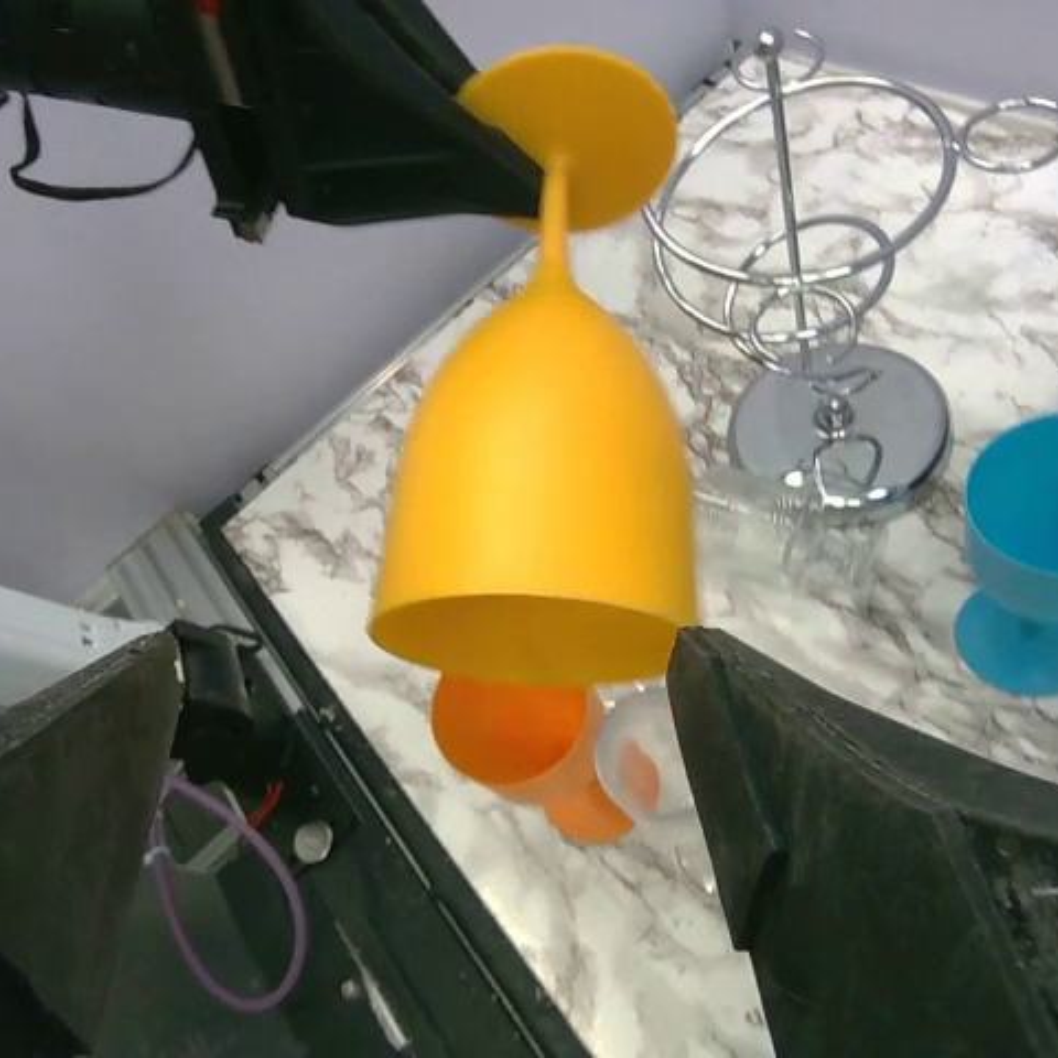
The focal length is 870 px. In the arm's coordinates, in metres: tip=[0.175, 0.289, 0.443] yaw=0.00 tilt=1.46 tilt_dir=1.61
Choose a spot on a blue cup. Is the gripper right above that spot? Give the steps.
Blue cup: pixel (1052, 552)
Going straight down, the gripper lands at: (736, 956)
Error right in the image ~ 0.204 m
Error up in the image ~ 0.171 m
Image right, in the arm's axes = (cos(yaw), sin(yaw)) = (cos(0.00), sin(0.00)) = (1.000, 0.000)
Image up, in the arm's axes = (-sin(yaw), cos(yaw)) = (0.000, 1.000)
Move = error right * image right + error up * image up = 0.204 * (1.000, 0.000) + 0.171 * (0.000, 1.000) = (0.204, 0.171) m
New position = tip + move = (0.175, 0.289) + (0.204, 0.171) = (0.379, 0.460) m
Distance to move = sqrt(0.204**2 + 0.171**2) = 0.266 m
Lined up (within 0.02 m)? 0.266 >= 0.02, so no
